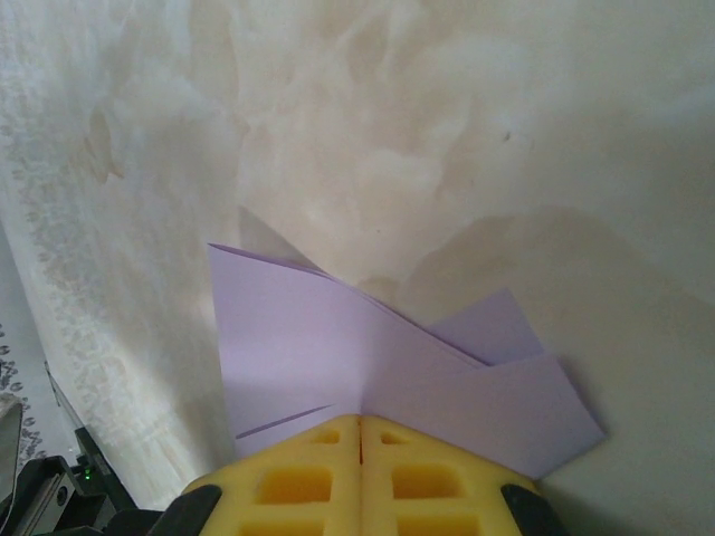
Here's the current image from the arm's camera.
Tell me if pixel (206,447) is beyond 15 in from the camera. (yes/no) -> no
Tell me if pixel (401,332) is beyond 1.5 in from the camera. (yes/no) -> yes
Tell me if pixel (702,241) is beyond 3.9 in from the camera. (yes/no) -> no
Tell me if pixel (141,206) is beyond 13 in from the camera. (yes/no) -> no
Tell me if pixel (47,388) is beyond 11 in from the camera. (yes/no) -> yes
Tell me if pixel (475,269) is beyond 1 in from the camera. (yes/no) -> yes
